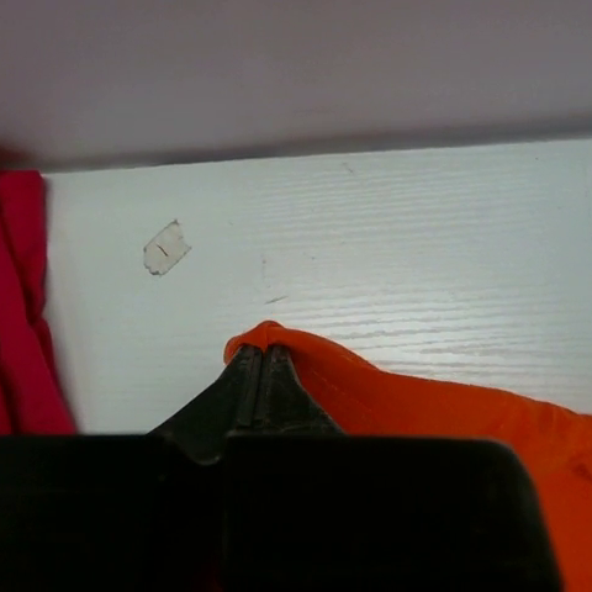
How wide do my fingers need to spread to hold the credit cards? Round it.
No credit cards in view, so I can't say.
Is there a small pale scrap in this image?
Yes.
